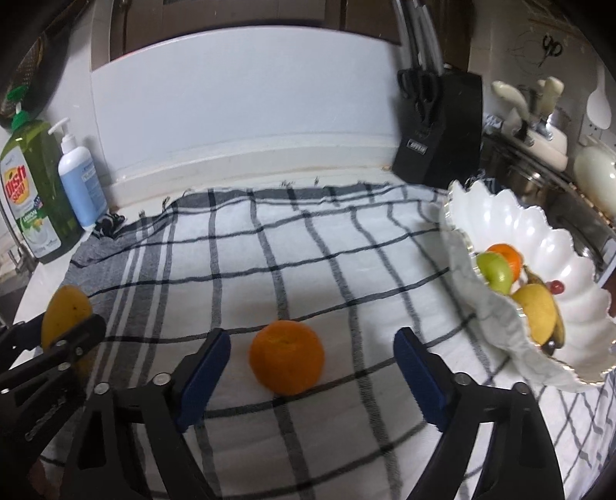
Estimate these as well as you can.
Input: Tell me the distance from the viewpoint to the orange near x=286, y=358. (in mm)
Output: About 121 mm from the camera.
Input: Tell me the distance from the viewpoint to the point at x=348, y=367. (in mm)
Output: About 149 mm from the camera.
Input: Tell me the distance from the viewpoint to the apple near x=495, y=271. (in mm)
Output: About 150 mm from the camera.
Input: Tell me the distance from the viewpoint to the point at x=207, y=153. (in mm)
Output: About 311 mm from the camera.
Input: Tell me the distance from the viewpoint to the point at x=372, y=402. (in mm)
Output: About 131 mm from the camera.
